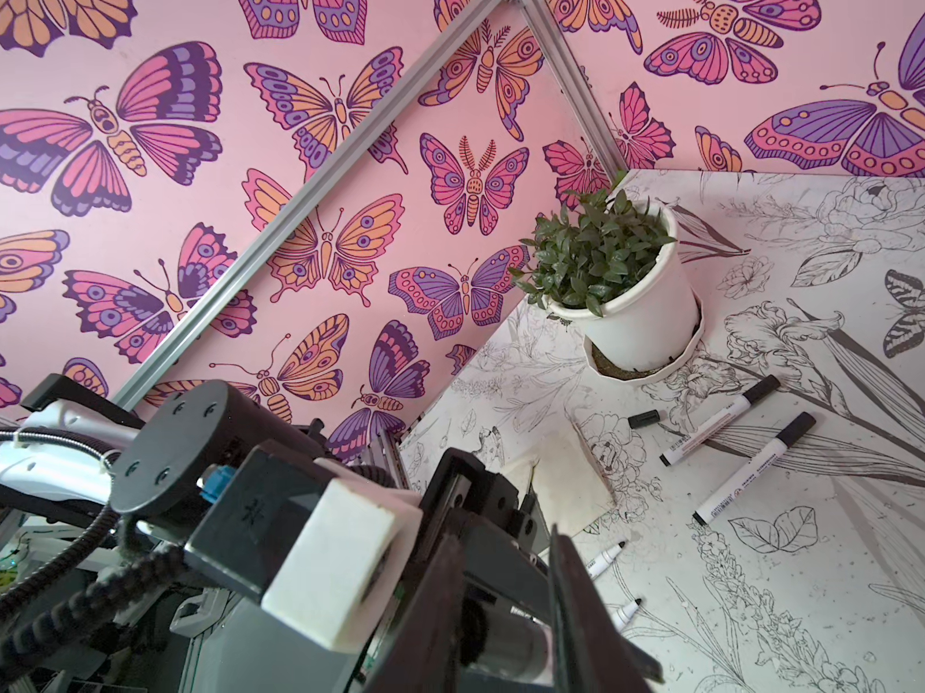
<question>Which way should the camera pan to bring the plant pot at (643,330) to the middle of the frame: right or left?</question>
<answer>Right.</answer>
<question>Is the black cap at (805,420) farther from the left or right edge of the photo?</question>
<answer>Left.</answer>
<question>Which side edge, right or left, could the plant pot at (643,330) reach only after the longer sideways trip?</question>
<answer>Left.</answer>
